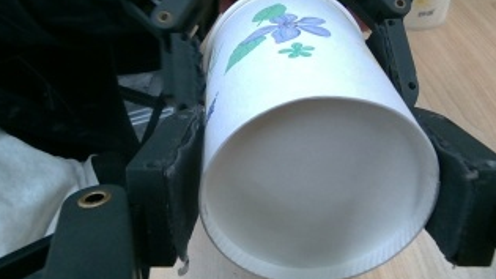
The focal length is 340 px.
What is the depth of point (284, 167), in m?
0.075
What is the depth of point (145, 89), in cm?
144.7
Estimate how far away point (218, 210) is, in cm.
7.8
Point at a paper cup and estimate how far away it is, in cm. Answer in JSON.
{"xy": [318, 193], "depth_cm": 7.8}
